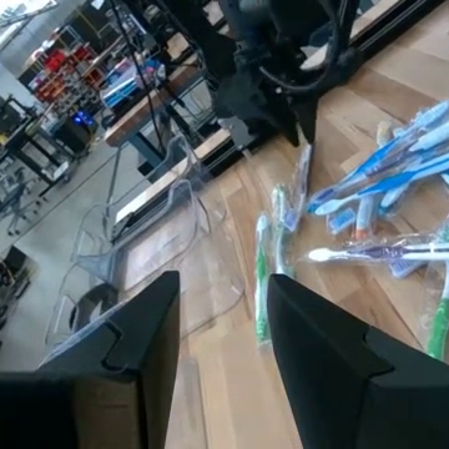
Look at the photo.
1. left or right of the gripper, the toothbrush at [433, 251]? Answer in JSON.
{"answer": "right"}
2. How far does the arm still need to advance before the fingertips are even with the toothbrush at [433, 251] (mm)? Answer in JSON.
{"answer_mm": 203}
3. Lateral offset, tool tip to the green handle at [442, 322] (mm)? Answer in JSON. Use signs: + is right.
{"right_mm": 183}
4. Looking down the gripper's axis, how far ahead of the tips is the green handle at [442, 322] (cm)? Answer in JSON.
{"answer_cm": 16.9}
